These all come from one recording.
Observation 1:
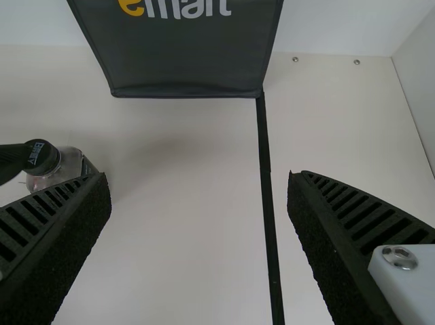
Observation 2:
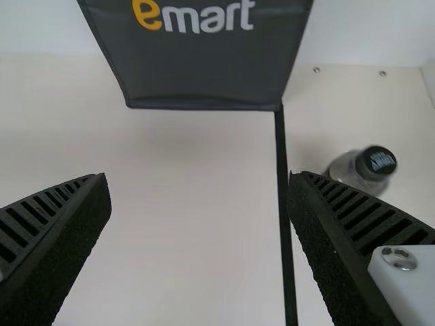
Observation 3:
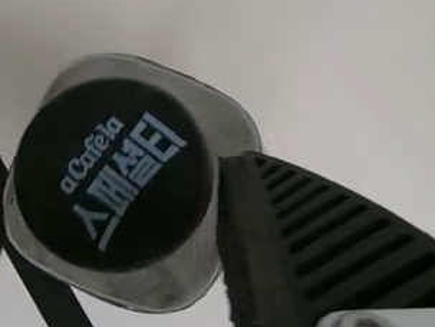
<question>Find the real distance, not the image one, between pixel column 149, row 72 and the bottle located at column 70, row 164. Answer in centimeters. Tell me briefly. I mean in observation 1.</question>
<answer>Close to 22.4 centimeters.</answer>
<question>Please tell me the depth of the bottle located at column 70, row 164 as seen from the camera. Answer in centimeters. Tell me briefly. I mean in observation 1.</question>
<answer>32.6 centimeters.</answer>
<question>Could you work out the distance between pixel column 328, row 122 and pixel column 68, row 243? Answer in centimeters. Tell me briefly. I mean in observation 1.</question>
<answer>Around 52.8 centimeters, point to point.</answer>
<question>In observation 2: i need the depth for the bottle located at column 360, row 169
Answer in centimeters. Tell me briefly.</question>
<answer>Approximately 29.8 centimeters.</answer>
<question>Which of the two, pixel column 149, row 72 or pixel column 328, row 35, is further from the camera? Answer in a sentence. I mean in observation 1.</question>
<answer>Pixel column 328, row 35 is farther.</answer>
